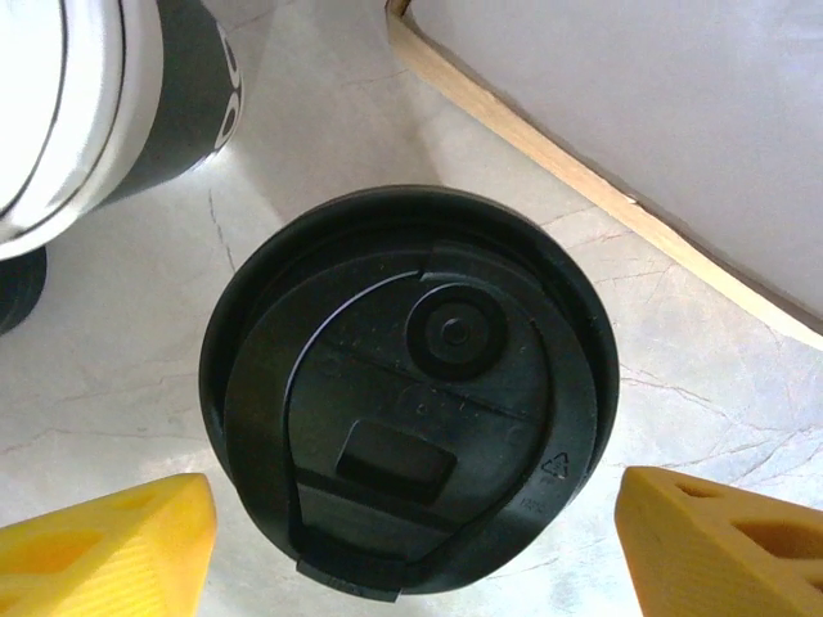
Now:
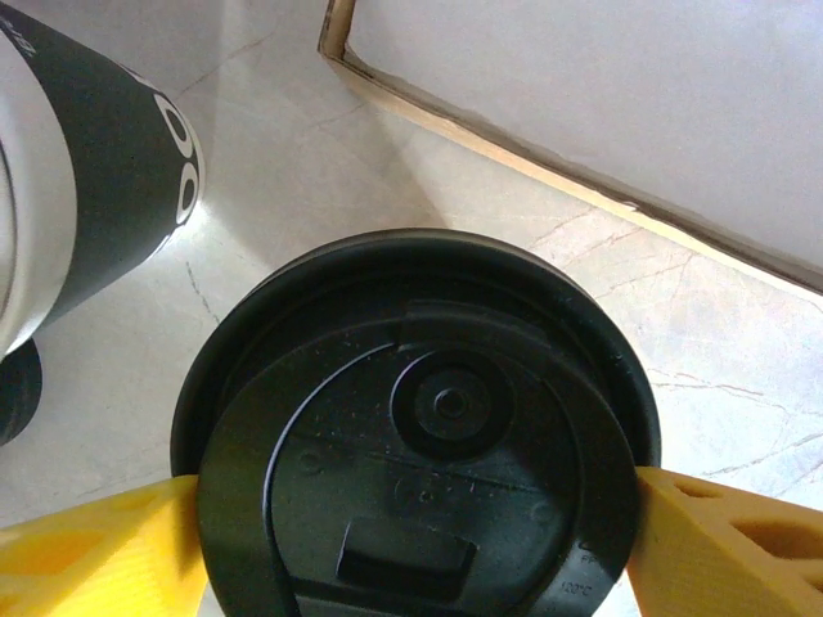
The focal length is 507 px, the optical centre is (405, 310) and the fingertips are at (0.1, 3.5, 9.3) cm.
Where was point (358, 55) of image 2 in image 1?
[415, 19]
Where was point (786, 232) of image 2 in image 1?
[756, 251]
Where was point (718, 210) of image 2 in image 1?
[702, 222]
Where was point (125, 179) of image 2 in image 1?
[192, 89]
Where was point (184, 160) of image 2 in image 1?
[232, 89]
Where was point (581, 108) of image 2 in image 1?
[602, 108]
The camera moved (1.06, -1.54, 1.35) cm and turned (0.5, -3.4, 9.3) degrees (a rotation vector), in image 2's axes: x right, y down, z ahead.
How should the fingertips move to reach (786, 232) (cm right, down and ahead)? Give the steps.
In image 1: (756, 251)
Lens distortion: small
With the camera's turn undone = (756, 251) rotated by (-0.5, 3.4, -9.3) degrees = (787, 192)
Disparity in y = 192 - 232 = -40 px
Pixels from centre = 192 - 310 = -118 px
Depth = (focal length * move down - pixels from centre * move ahead) / disparity = (507 * (-1.54) - (-118) * 1.35) / (-40) = (-780.78 - (-159.3)) / (-40) = -621.48 / (-40) = 15.5 cm
Right of the camera ~ 11.8 cm
Down from the camera ~ -2.4 cm
From the fingertips = (right, down, depth) - fingertips = (11.8, -2.4, 15.5) - (0.1, 3.5, 9.3) = (11.7, -5.9, 6.2) cm
Would closing now pinch that exact spot? no
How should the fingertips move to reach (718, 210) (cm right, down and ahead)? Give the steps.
In image 1: (702, 222)
Lens distortion: small
With the camera's turn undone = (702, 222) rotated by (-0.5, 3.4, -9.3) degrees = (724, 172)
Disparity in y = 172 - 210 = -38 px
Pixels from centre = 172 - 310 = -138 px
Depth = (focal length * move down - pixels from centre * move ahead) / disparity = (507 * (-1.54) - (-138) * 1.35) / (-38) = (-780.78 - (-186.3)) / (-38) = -594.48 / (-38) = 15.6 cm
Right of the camera = (x - centre x) * depth / focal length = (718 - 405) * 15.6 / 507 = 9.6 cm
Down from the camera = (y - centre y) * depth / focal length = (210 - 310) * 15.6 / 507 = -3.1 cm
From the fingertips = (right, down, depth) - fingertips = (9.6, -3.1, 15.6) - (0.1, 3.5, 9.3) = (9.5, -6.6, 6.3) cm
Would closing now pinch that exact spot? no
